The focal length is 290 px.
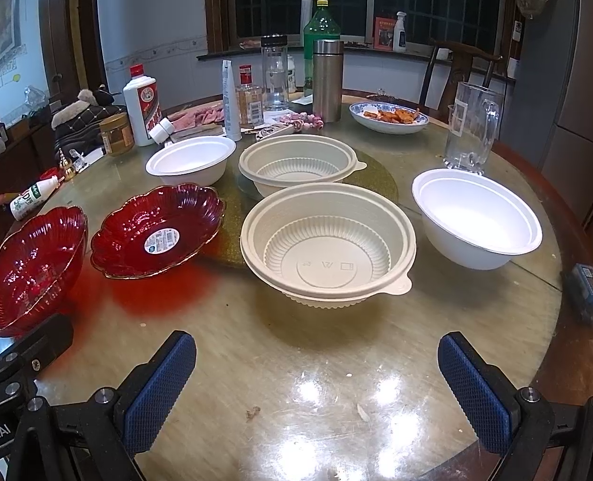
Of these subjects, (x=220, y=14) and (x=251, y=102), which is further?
(x=220, y=14)

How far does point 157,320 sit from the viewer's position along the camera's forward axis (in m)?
0.27

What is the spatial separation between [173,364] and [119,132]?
2.015 ft

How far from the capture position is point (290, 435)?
186mm

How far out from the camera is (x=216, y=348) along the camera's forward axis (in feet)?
0.81

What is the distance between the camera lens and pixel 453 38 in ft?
4.41

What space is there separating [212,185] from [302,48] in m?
1.44

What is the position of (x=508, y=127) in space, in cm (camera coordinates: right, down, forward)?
(128.1, -71.1, 133.5)

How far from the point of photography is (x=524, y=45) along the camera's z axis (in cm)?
101.4

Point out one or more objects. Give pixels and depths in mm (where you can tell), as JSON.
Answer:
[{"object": "fridge", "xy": [578, 88]}, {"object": "steel flask", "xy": [328, 79], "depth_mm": 549}, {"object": "glass pitcher", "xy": [472, 126]}, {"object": "white bowl", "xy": [476, 217], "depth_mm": 305}]

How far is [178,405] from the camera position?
0.668ft

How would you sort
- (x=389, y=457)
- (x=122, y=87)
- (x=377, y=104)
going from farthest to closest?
(x=122, y=87) → (x=377, y=104) → (x=389, y=457)

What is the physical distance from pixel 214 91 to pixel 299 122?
1.40m

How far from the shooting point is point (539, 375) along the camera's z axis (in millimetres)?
191

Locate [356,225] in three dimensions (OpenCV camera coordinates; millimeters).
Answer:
(62, -15, 297)

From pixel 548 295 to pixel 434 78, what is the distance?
4.936ft

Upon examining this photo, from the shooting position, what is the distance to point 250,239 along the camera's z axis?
239mm

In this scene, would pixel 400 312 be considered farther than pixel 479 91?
No
